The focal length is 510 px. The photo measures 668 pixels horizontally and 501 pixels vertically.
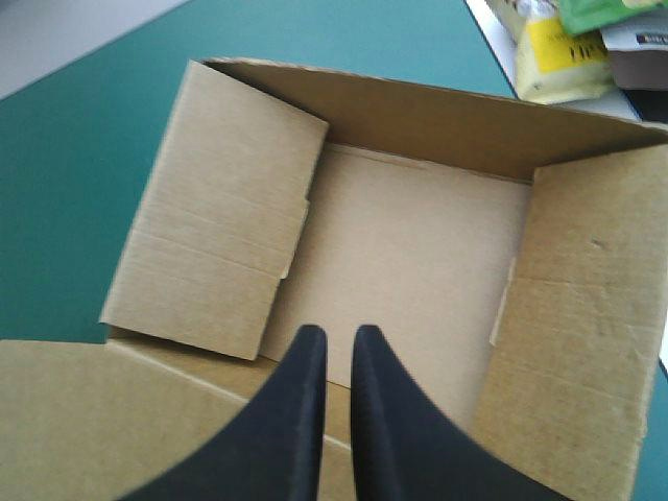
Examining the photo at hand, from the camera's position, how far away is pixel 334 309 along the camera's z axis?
35.6cm

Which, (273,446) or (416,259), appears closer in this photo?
(273,446)

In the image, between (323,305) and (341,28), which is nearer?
(323,305)

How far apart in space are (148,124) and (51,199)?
11.5 centimetres

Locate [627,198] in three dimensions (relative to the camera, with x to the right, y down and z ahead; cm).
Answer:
(13.7, -1.3, 24.2)

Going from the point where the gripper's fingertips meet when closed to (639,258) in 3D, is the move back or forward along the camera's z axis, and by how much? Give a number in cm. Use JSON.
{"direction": "forward", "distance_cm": 10.5}

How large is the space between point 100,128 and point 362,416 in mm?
469

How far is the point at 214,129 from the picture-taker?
0.302m

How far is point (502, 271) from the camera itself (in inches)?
12.90

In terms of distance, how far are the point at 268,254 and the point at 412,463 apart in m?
0.264

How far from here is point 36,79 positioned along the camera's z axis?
1.723 feet

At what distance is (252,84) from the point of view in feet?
1.036

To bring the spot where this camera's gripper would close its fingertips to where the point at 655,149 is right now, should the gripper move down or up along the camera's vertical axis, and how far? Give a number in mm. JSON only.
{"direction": "up", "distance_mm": 67}

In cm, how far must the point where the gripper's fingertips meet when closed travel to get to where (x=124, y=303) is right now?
19.7

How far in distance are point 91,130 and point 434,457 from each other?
498mm

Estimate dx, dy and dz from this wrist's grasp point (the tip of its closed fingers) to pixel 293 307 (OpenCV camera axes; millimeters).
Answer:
(-29, 26, 243)

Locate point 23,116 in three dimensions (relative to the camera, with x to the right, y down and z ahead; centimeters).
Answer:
(-30.6, -10.9, 51.6)

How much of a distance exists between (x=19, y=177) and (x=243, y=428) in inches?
20.30

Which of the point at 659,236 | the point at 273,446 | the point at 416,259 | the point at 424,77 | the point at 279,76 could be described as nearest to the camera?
the point at 273,446

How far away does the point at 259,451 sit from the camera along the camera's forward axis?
70mm

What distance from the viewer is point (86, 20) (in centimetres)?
52.7

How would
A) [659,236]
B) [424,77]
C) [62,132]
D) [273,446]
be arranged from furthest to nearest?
1. [62,132]
2. [424,77]
3. [659,236]
4. [273,446]

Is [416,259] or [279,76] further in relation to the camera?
[416,259]

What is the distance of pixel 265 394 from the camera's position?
0.087 meters

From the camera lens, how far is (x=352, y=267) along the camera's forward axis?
360mm

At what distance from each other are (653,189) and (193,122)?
235mm

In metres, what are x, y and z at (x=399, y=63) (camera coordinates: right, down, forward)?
(0.054, -0.133, 0.420)
